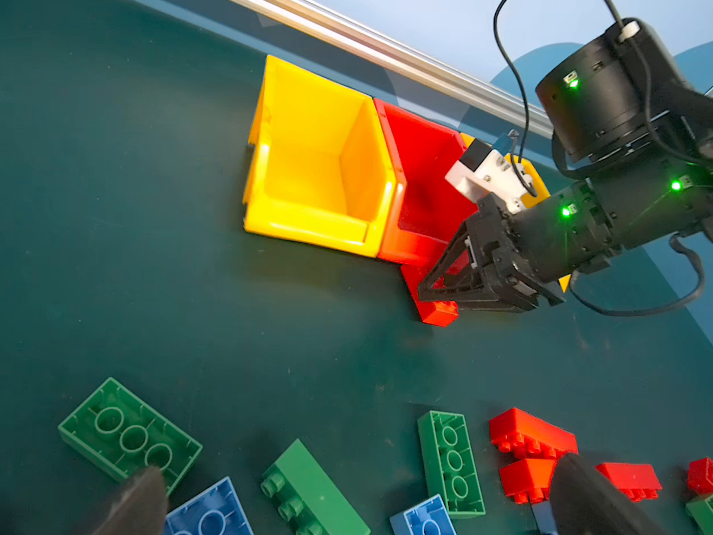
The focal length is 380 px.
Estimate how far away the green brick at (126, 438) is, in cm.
19.3
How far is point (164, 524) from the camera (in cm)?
8.1
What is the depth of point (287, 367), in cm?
27.9
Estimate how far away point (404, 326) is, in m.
0.349
